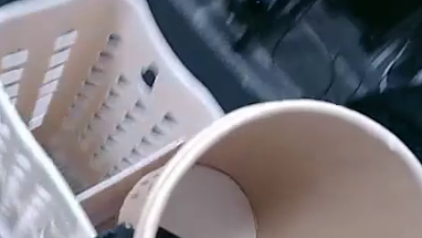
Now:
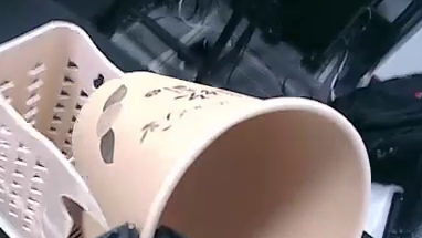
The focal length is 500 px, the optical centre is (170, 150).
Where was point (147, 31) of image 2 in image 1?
out of view
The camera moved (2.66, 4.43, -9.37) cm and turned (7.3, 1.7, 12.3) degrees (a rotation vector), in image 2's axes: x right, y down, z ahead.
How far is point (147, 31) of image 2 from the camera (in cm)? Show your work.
Same point in image 1: out of view, so can't triangulate
Depth by eye ~ 151.7 cm
